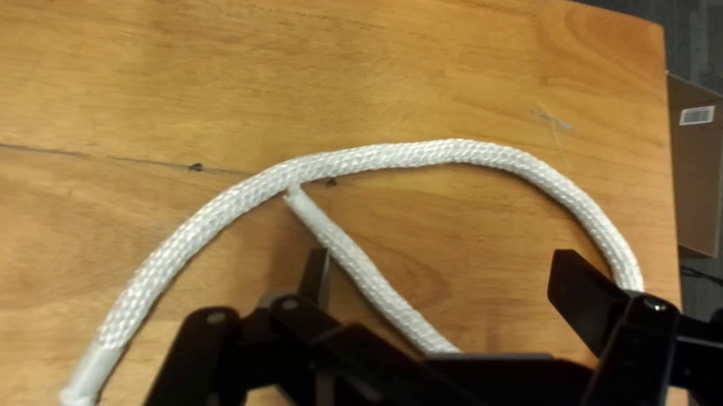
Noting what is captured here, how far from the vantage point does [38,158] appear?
0.192 m

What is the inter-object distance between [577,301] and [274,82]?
177 mm

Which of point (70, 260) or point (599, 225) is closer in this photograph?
point (70, 260)

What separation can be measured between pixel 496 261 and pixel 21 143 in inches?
9.73

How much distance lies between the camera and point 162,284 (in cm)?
18.8

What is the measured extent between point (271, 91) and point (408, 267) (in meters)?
0.121

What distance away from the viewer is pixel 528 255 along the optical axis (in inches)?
9.64

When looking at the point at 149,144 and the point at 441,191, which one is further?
the point at 441,191

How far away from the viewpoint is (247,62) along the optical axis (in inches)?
8.75

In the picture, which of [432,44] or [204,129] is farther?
[432,44]

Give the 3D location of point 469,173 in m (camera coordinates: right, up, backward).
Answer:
(0.062, 0.019, -0.244)

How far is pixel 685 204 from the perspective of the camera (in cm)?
128.2

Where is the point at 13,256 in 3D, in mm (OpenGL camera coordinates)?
(-155, -23, -184)

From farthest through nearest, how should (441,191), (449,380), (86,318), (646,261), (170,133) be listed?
(646,261)
(441,191)
(170,133)
(86,318)
(449,380)

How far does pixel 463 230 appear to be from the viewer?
23.7cm

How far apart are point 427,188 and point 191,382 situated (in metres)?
0.173

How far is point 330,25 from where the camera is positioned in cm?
23.7

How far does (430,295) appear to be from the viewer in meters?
0.227

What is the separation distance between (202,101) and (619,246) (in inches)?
9.94

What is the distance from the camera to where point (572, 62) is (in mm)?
274

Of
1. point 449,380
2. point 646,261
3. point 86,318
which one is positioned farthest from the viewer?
point 646,261

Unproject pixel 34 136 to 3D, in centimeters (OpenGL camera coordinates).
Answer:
(-15.3, 3.2, -19.3)

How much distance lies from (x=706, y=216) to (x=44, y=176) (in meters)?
1.546
